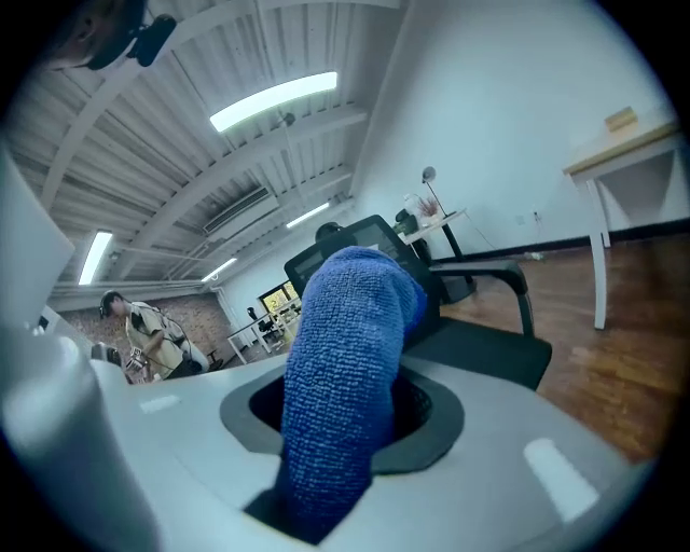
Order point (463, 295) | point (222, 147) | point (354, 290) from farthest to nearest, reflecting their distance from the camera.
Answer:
point (222, 147), point (463, 295), point (354, 290)

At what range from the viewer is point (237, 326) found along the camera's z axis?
4.83m

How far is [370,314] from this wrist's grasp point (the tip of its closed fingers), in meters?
0.06

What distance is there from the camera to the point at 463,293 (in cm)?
139.4

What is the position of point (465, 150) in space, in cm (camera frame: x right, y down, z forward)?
(133.7, -130.4, 125.3)

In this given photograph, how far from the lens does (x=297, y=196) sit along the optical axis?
3490 millimetres

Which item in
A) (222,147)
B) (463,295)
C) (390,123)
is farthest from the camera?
(390,123)

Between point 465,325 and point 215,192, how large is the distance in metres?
3.46

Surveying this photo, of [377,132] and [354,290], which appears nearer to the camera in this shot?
[354,290]

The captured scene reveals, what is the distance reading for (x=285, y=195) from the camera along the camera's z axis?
3.47 m

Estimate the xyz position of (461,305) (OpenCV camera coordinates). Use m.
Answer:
(1.091, 0.308, 1.255)

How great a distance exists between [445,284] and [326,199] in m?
4.13

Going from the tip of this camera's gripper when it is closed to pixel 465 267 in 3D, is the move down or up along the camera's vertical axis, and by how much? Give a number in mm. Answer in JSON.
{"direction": "up", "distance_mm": 64}

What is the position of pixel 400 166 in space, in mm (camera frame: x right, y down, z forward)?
(963, -1695, 2281)

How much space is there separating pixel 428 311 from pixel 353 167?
3794 mm

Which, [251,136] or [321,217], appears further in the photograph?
[321,217]

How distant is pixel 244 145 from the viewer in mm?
1767

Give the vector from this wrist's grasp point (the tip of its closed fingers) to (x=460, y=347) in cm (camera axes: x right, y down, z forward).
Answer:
(37.4, 18.1, 29.9)

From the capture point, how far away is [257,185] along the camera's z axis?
2752mm

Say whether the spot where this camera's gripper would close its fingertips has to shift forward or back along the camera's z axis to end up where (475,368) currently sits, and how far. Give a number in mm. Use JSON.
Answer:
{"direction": "forward", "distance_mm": 205}

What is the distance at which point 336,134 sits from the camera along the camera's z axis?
98.88 inches

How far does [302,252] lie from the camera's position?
67.5 centimetres

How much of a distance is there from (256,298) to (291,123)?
489.2 centimetres

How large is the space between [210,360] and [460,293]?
14.551 ft

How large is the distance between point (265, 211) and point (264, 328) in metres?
3.26

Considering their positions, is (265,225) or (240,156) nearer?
(240,156)

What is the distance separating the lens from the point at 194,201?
68.80 inches
